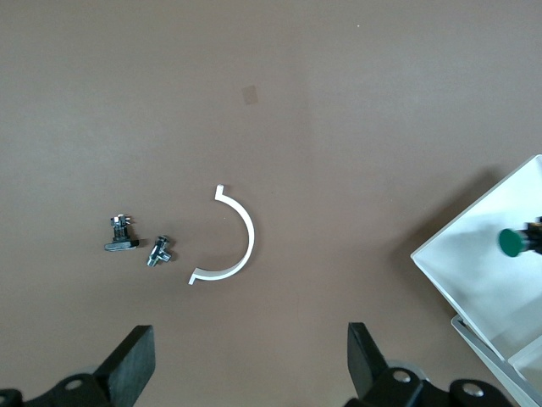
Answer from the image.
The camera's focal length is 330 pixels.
As far as I can tell, the table seen at column 339, row 102 is 57 cm from the camera.
The direct distance between the table seen at column 339, row 102 and point column 494, row 289 works out to 44 cm.
The camera is separated from the drawer seen at column 473, row 271 by 59 cm.
Checking point column 478, row 204 against point column 156, row 253, the one with less depth is point column 478, row 204.
In the real scene, the drawer seen at column 473, row 271 and point column 478, row 204 are separated by 15 cm, point to point.
Relative to the camera, point column 494, row 289 sits at a depth of 60 cm.
